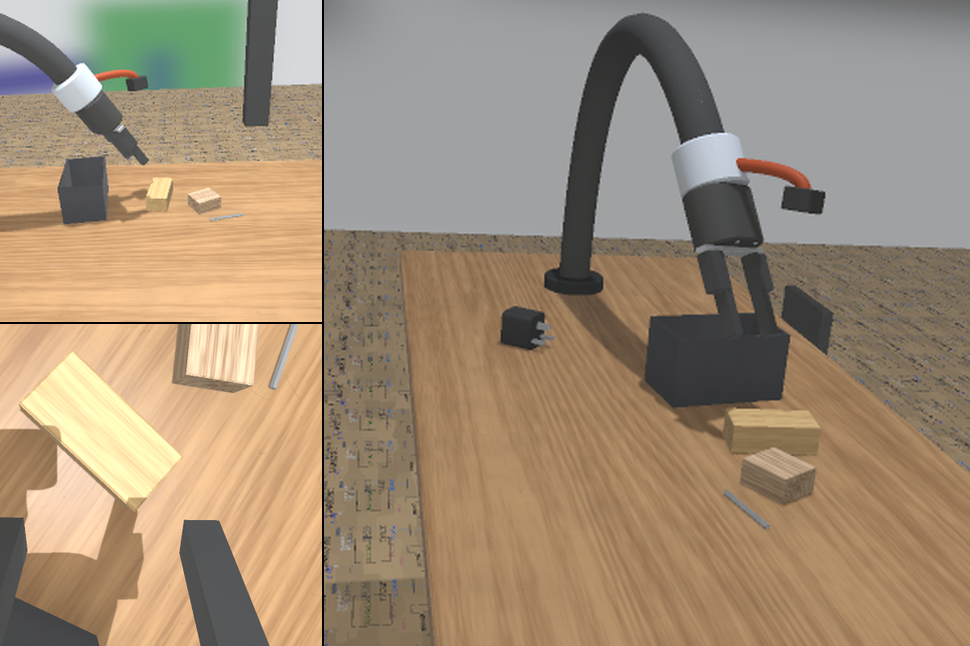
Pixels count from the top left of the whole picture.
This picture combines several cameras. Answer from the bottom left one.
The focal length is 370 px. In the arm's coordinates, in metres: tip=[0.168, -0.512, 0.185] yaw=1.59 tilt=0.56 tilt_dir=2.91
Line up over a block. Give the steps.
Block: at (100, 430)
Going straight down, the gripper lands at: (79, 501)
Gap right in the picture ≈ 0.008 m
Gap up in the picture ≈ 0.043 m
Picture right, in the arm's axes = (cos(yaw), sin(yaw)) = (cos(1.59), sin(1.59)) = (-0.019, 1.000)
Picture up, in the arm's axes = (-sin(yaw), cos(yaw)) = (-1.000, -0.019)
Move = gap right × picture right + gap up × picture up = 0.008 × (-0.019, 1.000) + 0.043 × (-1.000, -0.019) = (-0.043, 0.007) m
Target = tip + move = (0.168, -0.512) + (-0.043, 0.007) = (0.125, -0.505) m
Distance to move = √((-0.043)² + 0.007²) = 0.044 m
Lined up before moving (within 0.02 m)? 0.044 ≥ 0.02, so no
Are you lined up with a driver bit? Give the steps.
Driver bit: at (287, 346)
Going straight down, the gripper lands at: (79, 501)
Gap right in the picture ≈ 0.143 m
Gap up in the picture ≈ 0.109 m
Picture right, in the arm's axes = (cos(yaw), sin(yaw)) = (cos(1.59), sin(1.59)) = (-0.019, 1.000)
Picture up, in the arm's axes = (-sin(yaw), cos(yaw)) = (-1.000, -0.019)
Move = gap right × picture right + gap up × picture up = 0.143 × (-0.019, 1.000) + 0.109 × (-1.000, -0.019) = (-0.112, 0.141) m
Target = tip + move = (0.168, -0.512) + (-0.112, 0.141) = (0.056, -0.371) m
Distance to move = √((-0.112)² + 0.141²) = 0.180 m
Lined up (within 0.02 m)? 0.180 ≥ 0.02, so no
